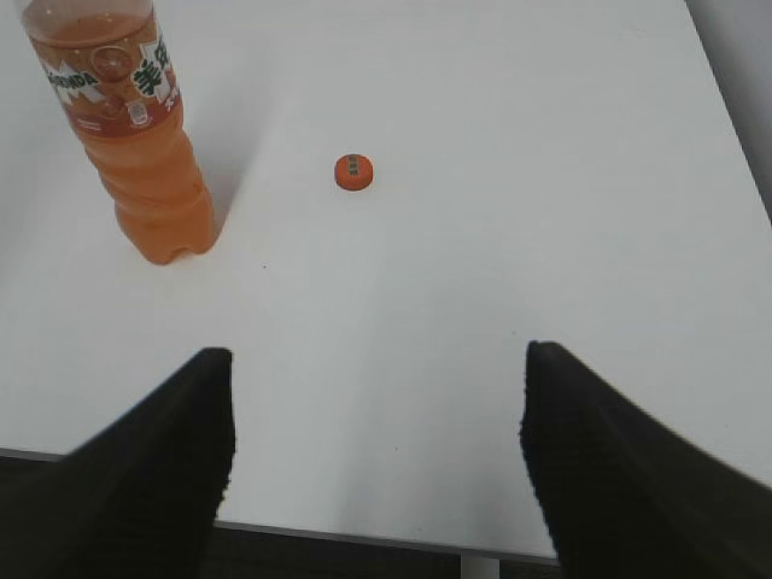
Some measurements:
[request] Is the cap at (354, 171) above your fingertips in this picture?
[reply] yes
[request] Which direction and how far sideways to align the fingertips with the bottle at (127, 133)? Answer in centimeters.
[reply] left: 13 centimeters
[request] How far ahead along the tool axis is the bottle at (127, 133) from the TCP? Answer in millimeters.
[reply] 228 millimeters
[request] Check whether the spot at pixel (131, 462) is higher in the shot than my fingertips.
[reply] no
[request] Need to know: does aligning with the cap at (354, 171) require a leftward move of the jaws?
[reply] yes
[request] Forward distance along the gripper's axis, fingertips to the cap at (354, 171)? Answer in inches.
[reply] 13 inches
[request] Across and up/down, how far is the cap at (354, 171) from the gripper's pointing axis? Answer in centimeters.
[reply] left: 2 centimeters, down: 5 centimeters
